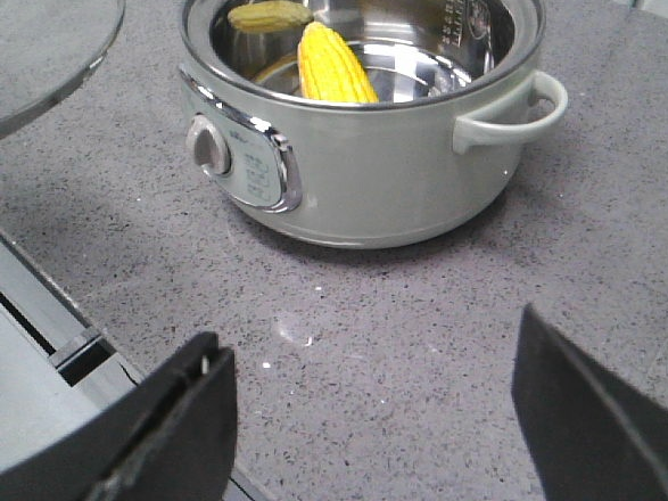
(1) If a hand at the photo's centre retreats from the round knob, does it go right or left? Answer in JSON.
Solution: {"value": "right"}
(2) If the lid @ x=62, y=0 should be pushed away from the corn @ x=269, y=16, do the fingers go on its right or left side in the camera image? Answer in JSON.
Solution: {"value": "right"}
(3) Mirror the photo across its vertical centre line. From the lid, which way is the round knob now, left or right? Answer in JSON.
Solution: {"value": "left"}
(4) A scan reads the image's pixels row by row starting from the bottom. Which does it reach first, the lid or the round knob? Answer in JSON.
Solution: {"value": "the round knob"}
